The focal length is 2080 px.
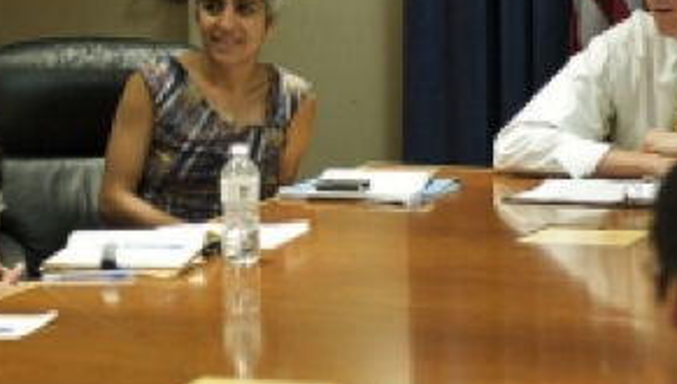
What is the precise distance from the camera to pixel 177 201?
16.2 feet

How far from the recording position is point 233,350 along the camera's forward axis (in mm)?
3048

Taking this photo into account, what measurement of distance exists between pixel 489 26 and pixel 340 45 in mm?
603

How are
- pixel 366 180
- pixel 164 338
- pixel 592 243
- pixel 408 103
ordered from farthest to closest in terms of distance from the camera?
pixel 408 103
pixel 366 180
pixel 592 243
pixel 164 338

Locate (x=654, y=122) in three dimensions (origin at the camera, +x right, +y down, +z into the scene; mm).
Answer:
(762, -168, 5097)

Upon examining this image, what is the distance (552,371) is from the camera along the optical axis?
290 cm

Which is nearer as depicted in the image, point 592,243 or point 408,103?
point 592,243

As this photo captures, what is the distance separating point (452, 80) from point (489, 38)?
19cm

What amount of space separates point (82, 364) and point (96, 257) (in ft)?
2.84

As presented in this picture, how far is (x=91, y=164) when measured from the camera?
5130 mm

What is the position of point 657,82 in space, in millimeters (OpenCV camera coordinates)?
(762, -262, 5059)

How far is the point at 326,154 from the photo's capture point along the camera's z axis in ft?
23.1

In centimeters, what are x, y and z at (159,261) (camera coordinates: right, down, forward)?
(-32, 13, 375)

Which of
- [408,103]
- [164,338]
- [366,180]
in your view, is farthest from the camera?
[408,103]

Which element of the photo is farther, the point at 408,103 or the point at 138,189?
the point at 408,103

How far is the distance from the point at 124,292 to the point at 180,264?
19 centimetres

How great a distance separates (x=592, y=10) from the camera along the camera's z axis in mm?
6223

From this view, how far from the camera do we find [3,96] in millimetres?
5085

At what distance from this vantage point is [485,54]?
653 cm

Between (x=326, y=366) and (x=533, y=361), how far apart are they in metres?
0.29

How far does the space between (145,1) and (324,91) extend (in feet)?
2.44

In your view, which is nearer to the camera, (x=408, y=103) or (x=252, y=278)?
(x=252, y=278)

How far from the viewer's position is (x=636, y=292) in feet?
11.5
